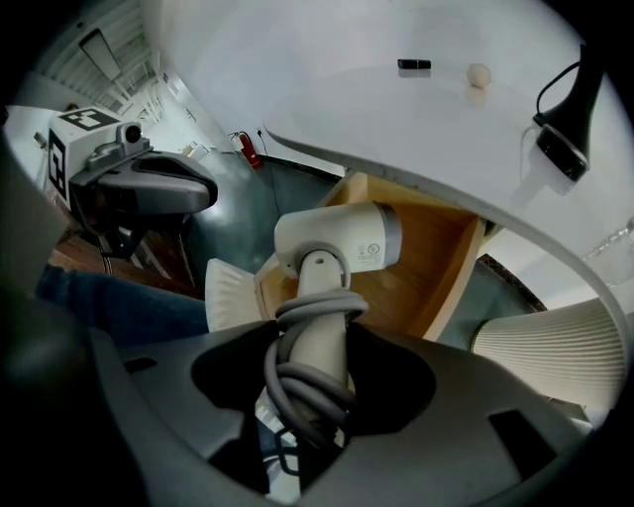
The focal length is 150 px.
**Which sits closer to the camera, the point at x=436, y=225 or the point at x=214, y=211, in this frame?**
Comparing how far the point at x=436, y=225 and the point at x=214, y=211 are from the camera, the nearer is the point at x=436, y=225.

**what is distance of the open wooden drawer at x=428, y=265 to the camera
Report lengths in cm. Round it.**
In camera coordinates, the open wooden drawer at x=428, y=265 has a depth of 24 cm.

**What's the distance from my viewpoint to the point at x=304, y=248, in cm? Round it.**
The camera is separated from the point at x=304, y=248 by 12 cm.

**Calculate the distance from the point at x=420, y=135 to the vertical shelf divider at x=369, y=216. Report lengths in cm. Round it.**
The camera can't see the vertical shelf divider from here.

